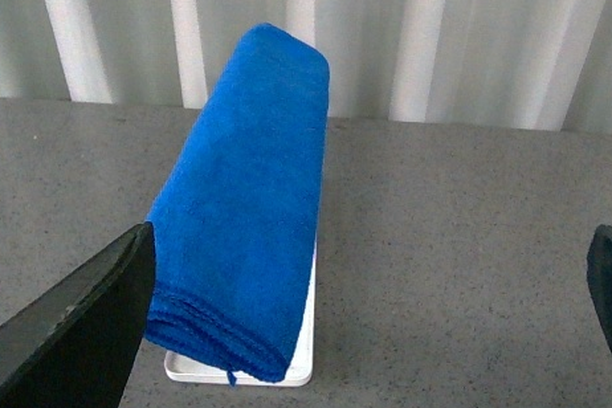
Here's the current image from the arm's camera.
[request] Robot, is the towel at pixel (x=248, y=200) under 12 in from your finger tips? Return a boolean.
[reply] true
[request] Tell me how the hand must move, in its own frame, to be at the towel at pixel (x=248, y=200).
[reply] left: 2.0 in, then down: 4.7 in, then forward: 6.7 in
